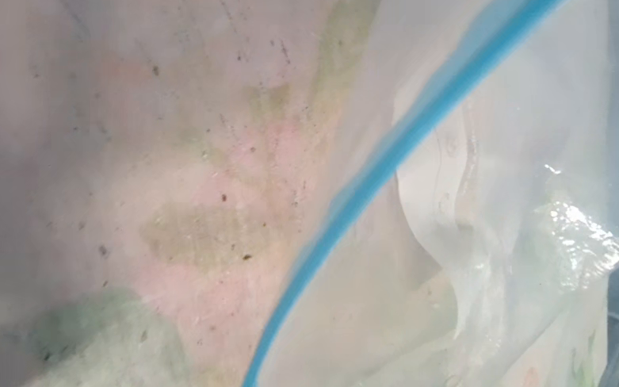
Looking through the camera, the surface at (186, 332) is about 14cm away.
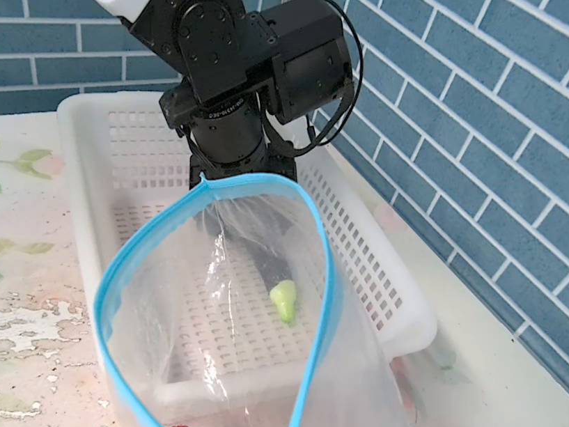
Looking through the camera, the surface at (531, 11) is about 54cm away.
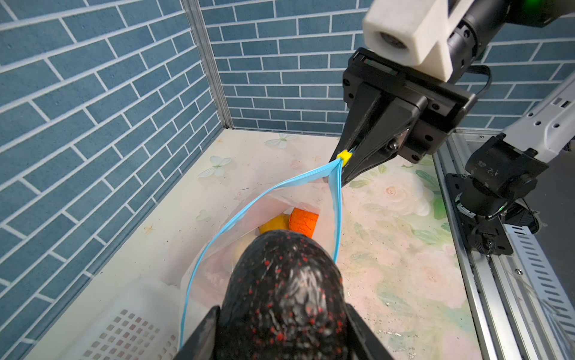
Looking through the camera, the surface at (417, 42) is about 10cm away.
